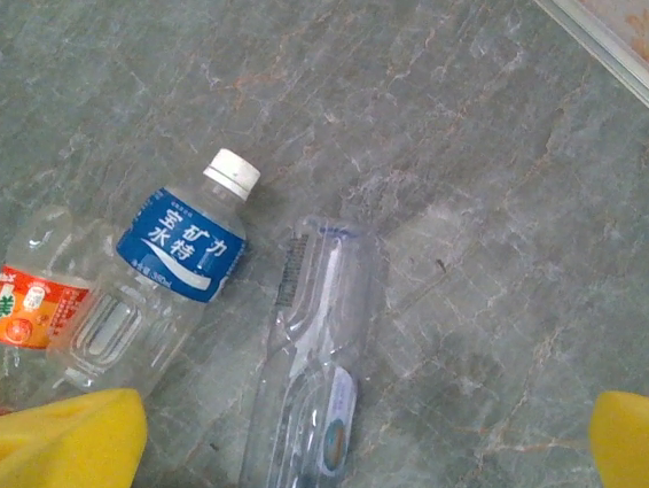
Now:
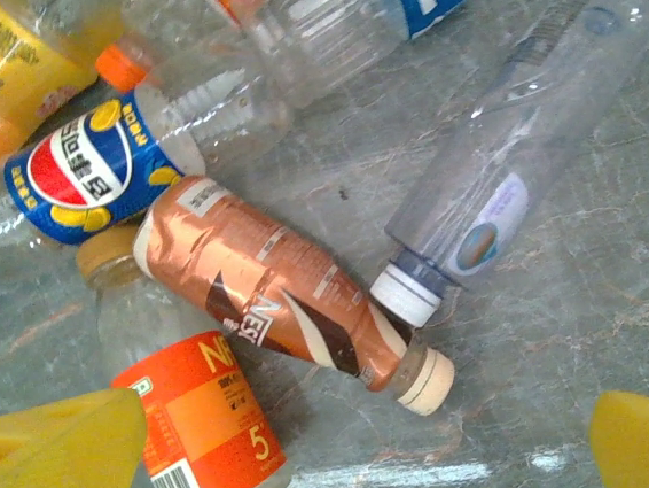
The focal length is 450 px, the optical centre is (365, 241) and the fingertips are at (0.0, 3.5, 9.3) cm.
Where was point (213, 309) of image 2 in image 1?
out of view
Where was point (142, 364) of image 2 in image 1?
out of view
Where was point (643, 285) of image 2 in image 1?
[483, 414]
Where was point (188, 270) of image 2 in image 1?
out of view
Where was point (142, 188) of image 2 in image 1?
out of view
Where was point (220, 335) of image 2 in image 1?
out of view
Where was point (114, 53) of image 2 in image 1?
out of view
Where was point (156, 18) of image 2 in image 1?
out of view
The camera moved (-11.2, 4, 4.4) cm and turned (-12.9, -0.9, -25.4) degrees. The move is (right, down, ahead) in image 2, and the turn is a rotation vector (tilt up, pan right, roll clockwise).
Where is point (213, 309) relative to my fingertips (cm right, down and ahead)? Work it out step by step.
In image 1: out of view, so can't triangulate
Depth by eye ≈ 20.8 cm
Right of the camera = (x − centre x) × depth / focal length = (213 − 365) × 20.8 / 450 = -7.0 cm
Down from the camera = (y − centre y) × depth / focal length = (309 − 241) × 20.8 / 450 = 3.1 cm
From the fingertips = (right, down, depth) − fingertips = (-7.0, 3.1, 20.8) − (0.0, 3.5, 9.3) = (-7.0, -0.4, 11.5) cm
Between the fingers? no
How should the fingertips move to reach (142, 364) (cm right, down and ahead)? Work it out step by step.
In image 1: out of view, so can't triangulate
Depth by eye ≈ 20.6 cm
Right of the camera = (x − centre x) × depth / focal length = (142 − 365) × 20.6 / 450 = -10.2 cm
Down from the camera = (y − centre y) × depth / focal length = (364 − 241) × 20.6 / 450 = 5.6 cm
From the fingertips = (right, down, depth) − fingertips = (-10.2, 5.6, 20.6) − (0.0, 3.5, 9.3) = (-10.2, 2.1, 11.3) cm
Between the fingers? no
